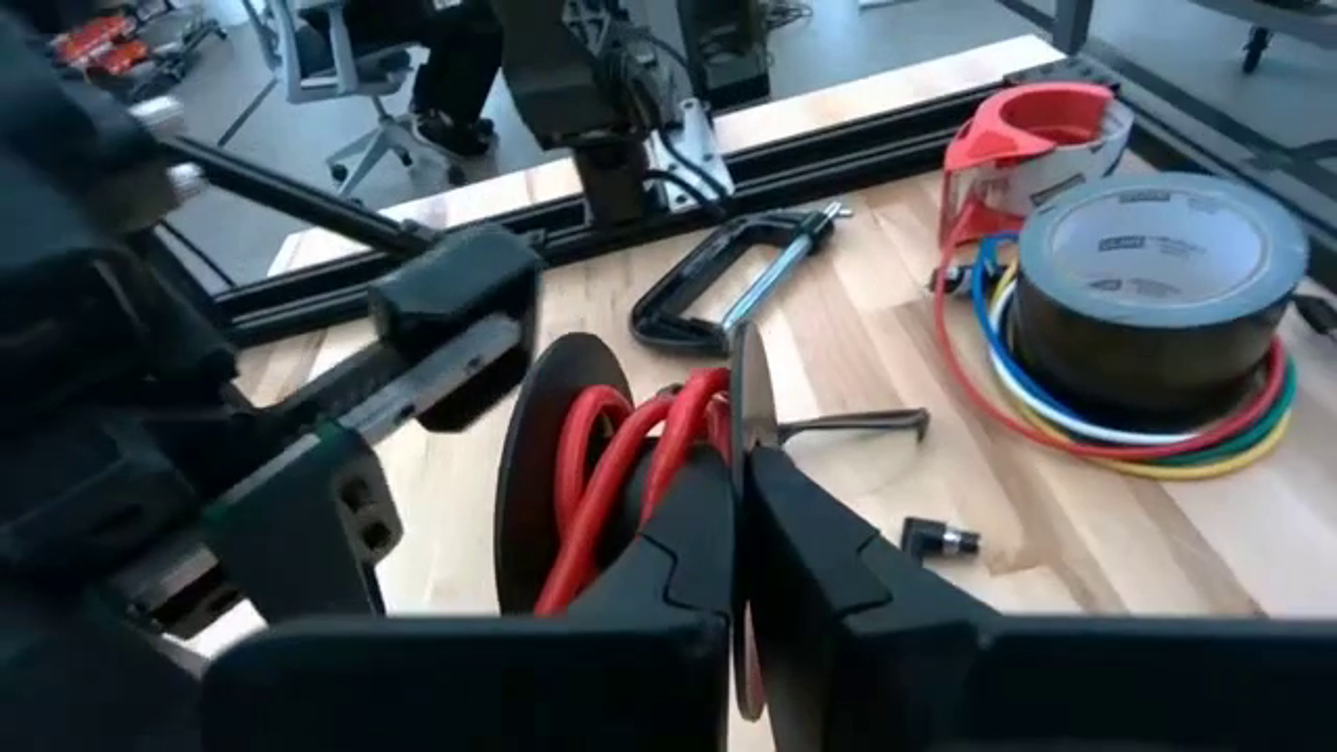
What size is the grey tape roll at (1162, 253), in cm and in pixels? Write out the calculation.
Actual span ≈ 12.1 cm
Edge pixels: (1150, 424), (1169, 175)
Span in pixels = √((1169 - 1150)² + (424 - 175)²) = 250 px
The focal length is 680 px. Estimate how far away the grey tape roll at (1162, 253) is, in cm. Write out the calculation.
Depth = focal length · actual span / span in pixels = 680 · 12.1 / 250 = 32.9 cm
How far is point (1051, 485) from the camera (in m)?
0.312
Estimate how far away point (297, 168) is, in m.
2.853
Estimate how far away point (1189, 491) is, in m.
0.295
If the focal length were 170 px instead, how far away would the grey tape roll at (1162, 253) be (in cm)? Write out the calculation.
Depth = focal length · actual span / span in pixels = 170 · 12.1 / 250 = 8.2 cm
